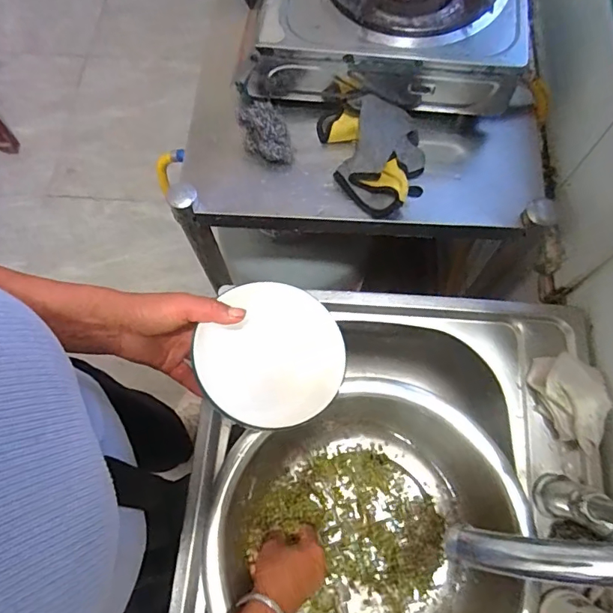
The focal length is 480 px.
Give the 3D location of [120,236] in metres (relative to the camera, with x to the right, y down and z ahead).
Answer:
(-0.579, -0.218, 1.503)

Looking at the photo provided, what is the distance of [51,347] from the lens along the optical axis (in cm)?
27.8

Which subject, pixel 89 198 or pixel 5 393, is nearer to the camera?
pixel 5 393

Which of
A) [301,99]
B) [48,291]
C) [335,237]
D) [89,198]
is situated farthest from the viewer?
[89,198]

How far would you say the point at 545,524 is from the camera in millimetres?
491

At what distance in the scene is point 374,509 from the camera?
1.912 feet

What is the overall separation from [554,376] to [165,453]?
0.67 m

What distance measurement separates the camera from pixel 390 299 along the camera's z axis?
570 millimetres

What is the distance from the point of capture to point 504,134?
67.7 centimetres

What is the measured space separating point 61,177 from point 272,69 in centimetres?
114.6

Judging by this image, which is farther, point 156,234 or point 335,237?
point 156,234

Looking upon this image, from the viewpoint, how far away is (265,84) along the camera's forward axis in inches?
25.25

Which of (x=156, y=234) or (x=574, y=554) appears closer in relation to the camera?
(x=574, y=554)

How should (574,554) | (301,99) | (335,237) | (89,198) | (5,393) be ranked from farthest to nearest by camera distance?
(89,198), (335,237), (301,99), (5,393), (574,554)

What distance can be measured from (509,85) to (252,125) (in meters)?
0.32

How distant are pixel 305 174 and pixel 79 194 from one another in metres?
1.10

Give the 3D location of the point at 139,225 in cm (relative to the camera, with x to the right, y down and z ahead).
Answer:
(-51.8, -25.0, 150.1)

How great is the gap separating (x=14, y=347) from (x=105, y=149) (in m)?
1.52

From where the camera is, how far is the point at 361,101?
2.064 feet

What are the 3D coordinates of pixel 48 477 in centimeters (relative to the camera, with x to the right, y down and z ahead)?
(-12.8, 8.5, 24.0)

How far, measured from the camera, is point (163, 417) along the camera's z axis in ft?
2.91

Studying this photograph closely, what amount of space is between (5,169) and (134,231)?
460 millimetres

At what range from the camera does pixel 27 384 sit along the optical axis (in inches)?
9.99
